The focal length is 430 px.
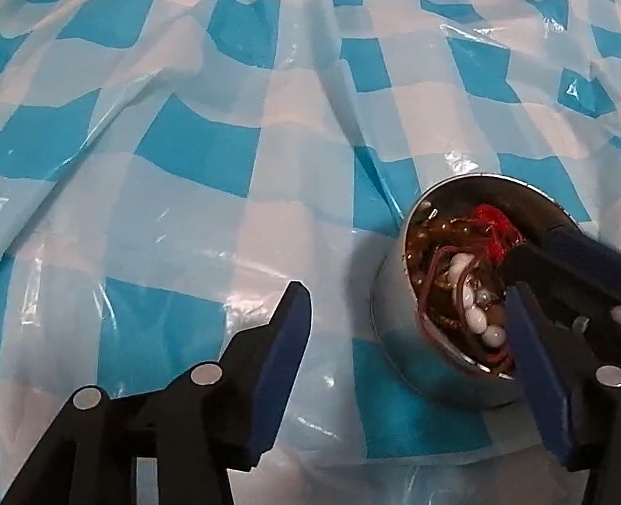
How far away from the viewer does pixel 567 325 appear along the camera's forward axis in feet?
0.39

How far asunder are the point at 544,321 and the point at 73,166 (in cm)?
19.3

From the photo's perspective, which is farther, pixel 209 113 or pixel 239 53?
pixel 239 53

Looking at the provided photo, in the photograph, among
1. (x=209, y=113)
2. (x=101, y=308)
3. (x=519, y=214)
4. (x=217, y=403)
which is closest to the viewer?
(x=217, y=403)

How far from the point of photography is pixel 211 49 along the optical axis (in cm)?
23.0

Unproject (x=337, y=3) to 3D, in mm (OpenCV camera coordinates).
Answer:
(15, -202, 308)

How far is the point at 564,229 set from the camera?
15.6 cm

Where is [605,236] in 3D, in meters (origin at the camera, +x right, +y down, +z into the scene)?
(0.172, -0.004, 0.210)

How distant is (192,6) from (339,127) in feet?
0.41

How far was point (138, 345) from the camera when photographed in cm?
16.2

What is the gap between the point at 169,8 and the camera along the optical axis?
23.9 centimetres

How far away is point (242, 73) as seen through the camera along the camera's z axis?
0.806ft

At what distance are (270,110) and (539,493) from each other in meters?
0.24

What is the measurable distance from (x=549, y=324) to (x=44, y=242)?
196 mm

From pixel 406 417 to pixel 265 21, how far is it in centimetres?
25.0

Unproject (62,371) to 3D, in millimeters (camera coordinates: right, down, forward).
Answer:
(-108, 54, 156)

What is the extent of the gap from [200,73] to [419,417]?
204mm

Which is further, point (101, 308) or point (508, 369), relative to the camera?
point (101, 308)

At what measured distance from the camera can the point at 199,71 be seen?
0.709 ft

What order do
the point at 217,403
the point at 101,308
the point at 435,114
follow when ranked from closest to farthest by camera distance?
the point at 217,403 → the point at 101,308 → the point at 435,114

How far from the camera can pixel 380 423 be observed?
16.3 centimetres

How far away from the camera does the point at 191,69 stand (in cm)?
21.0

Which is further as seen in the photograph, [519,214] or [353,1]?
[353,1]
